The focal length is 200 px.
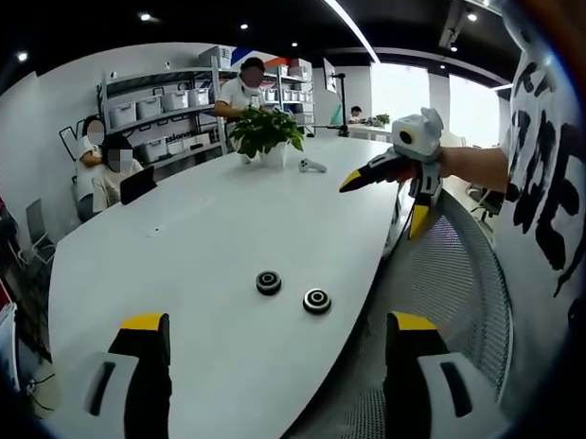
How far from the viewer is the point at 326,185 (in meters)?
0.72

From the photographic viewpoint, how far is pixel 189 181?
91.1 cm

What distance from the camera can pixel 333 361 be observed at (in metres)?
0.21

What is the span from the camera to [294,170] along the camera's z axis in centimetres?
89.7

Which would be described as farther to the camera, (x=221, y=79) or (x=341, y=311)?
(x=221, y=79)

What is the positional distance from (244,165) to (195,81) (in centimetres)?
242.6

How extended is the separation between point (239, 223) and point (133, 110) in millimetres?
2039

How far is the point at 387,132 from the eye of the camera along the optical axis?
2.70 m

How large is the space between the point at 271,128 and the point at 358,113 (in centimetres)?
408.5

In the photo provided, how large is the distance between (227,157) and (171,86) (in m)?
2.03

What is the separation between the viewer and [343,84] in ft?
5.70

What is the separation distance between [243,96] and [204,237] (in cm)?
143.4

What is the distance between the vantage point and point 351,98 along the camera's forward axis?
4.49m

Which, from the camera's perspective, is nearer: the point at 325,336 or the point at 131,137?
the point at 325,336

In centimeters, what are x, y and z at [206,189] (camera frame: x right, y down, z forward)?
(-35.7, -12.6, 77.5)

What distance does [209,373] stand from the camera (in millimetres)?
197

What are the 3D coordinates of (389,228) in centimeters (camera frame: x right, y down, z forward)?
(25.0, 2.2, 47.6)

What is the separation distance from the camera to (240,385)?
0.611 feet

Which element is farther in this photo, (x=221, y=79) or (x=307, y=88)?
(x=307, y=88)

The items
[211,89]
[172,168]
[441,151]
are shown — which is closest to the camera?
[441,151]

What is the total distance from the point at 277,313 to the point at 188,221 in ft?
1.38

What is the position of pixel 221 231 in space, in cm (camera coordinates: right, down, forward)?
(-18.5, 3.0, 49.9)

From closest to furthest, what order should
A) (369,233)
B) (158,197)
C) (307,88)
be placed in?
(369,233)
(158,197)
(307,88)
